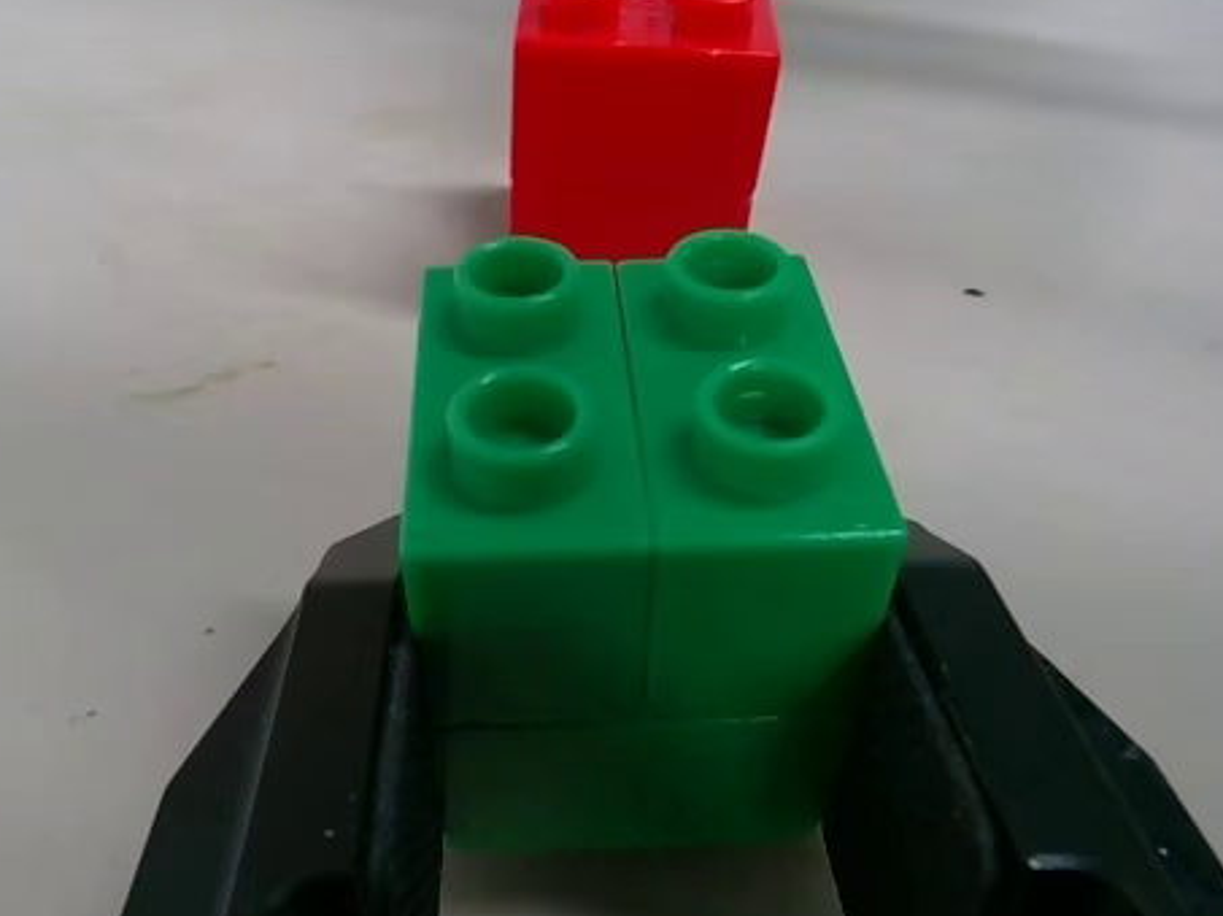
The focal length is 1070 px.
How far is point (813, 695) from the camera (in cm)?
7.7
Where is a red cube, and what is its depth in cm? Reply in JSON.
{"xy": [646, 82], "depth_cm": 12.6}
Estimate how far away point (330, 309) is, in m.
0.15
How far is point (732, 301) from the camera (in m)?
0.08
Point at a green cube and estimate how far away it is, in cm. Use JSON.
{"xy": [633, 525], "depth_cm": 6.9}
